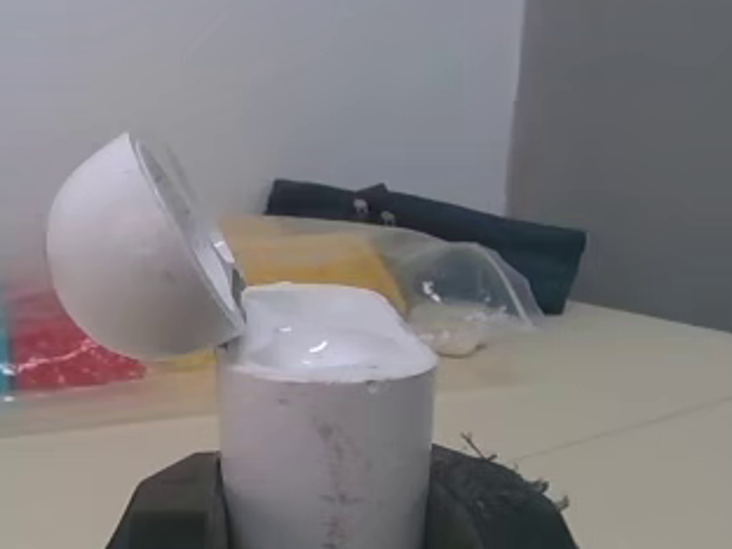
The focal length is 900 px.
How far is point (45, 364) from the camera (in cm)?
48.4
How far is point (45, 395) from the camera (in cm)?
47.5
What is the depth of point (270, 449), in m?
0.080
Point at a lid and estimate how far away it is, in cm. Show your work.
Pixel: (144, 273)
Edge pixels: (88, 161), (183, 352)
Size in pixels = √((183 − 88)² + (352 − 161)²) = 213 px
Physical size ≈ 1.9 cm
Depth = focal length × physical size / size in pixels = 900 × 1.9 / 213 = 8.0 cm
